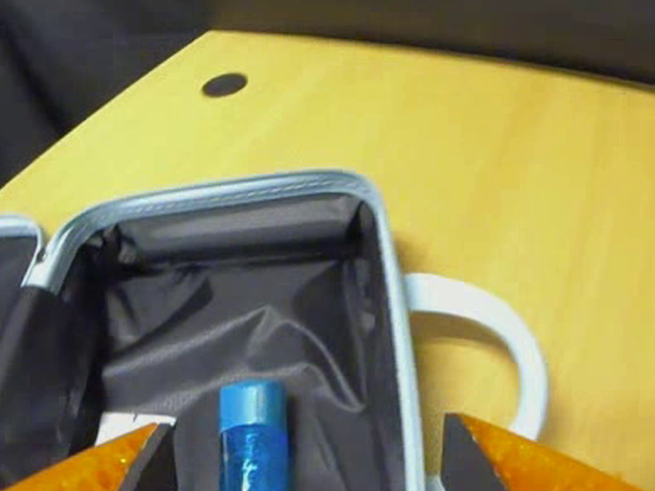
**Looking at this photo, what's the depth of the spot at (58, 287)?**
The spot at (58, 287) sits about 31.7 centimeters away.

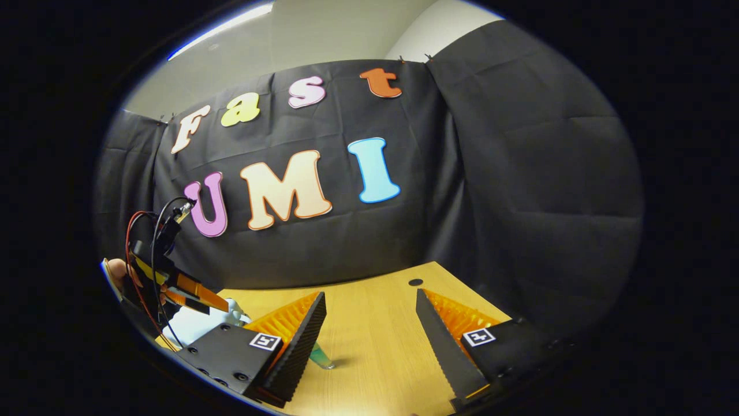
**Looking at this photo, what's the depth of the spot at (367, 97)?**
The spot at (367, 97) sits about 73.9 centimeters away.

